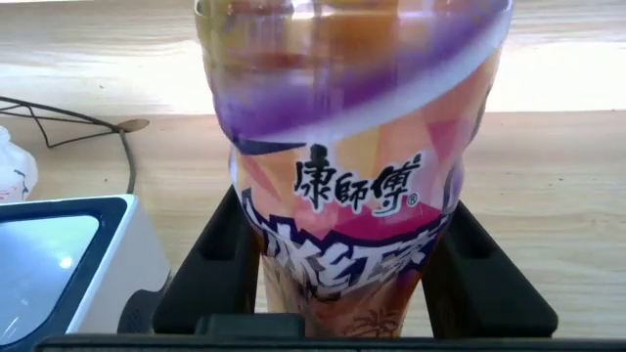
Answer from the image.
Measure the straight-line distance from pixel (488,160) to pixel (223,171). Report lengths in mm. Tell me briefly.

Best guess: 277 millimeters.

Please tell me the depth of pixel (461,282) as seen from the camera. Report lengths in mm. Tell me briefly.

Roughly 75 millimeters from the viewpoint.

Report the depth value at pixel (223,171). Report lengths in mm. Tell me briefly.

345 millimeters.

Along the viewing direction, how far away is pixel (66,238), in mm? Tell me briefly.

It's about 159 millimeters away.

